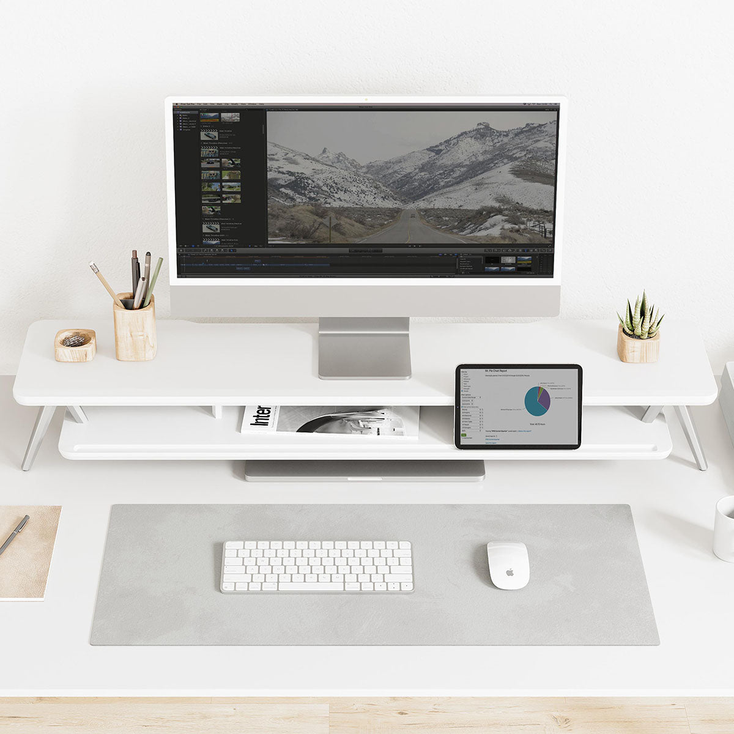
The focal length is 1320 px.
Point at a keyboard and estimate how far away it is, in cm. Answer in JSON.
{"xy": [317, 566], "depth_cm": 185.9}
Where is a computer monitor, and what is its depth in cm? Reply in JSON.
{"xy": [364, 214], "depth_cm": 197.4}
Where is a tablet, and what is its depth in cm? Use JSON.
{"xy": [518, 406], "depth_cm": 196.7}
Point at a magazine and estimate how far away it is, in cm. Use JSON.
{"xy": [333, 419], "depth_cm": 203.0}
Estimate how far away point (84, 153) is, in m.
2.112
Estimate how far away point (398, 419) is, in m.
2.033
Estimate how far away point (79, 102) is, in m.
2.070
